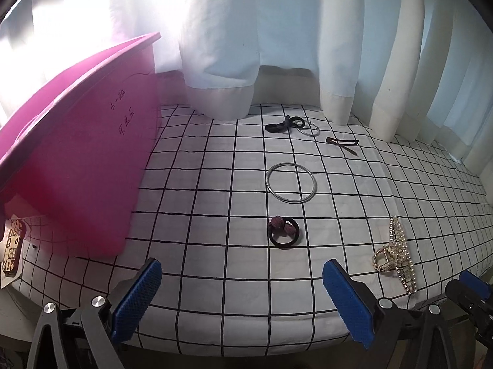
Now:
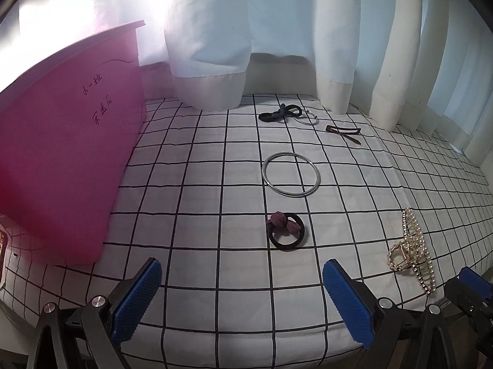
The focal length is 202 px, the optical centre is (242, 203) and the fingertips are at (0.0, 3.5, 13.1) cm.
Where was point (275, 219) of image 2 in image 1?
[274, 222]
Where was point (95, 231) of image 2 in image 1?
[118, 227]
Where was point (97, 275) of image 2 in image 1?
[119, 266]
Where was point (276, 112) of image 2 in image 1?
[281, 123]
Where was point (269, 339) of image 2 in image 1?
[265, 322]
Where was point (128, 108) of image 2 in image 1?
[145, 116]
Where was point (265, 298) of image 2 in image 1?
[263, 287]
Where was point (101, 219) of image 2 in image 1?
[123, 217]
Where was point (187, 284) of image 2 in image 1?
[199, 273]
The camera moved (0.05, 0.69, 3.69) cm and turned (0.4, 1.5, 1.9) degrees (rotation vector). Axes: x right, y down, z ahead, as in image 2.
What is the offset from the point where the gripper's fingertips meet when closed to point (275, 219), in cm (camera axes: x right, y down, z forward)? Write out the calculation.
Same point in image 1: (274, 222)
Lens distortion: small
Without the rotation = (274, 222) rotated by (-0.4, -1.5, -1.9) degrees = (269, 222)
Shift in x = 269 − 275 = -6 px, too small to triangulate
Estimated depth ≈ 18.5 cm
Right of the camera = (x − centre x) × depth ÷ focal length = (275 − 242) × 18.5 ÷ 202 = 3.0 cm
Down from the camera = (y − centre y) × depth ÷ focal length = (219 − 203) × 18.5 ÷ 202 = 1.5 cm
From the fingertips = (right, down, depth) − fingertips = (3.0, 1.5, 18.5) − (0.0, 3.5, 13.1) = (3.0, -2.0, 5.4) cm
Between the fingers? no
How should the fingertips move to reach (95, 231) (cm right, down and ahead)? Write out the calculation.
Same point in image 1: (118, 227)
Lens distortion: too large to triangulate
Estimated depth ≈ 16.3 cm
Right of the camera ≈ -14.9 cm
Down from the camera ≈ 2.9 cm
From the fingertips = (right, down, depth) − fingertips = (-14.9, 2.9, 16.3) − (0.0, 3.5, 13.1) = (-14.9, -0.6, 3.2) cm
Between the fingers? no
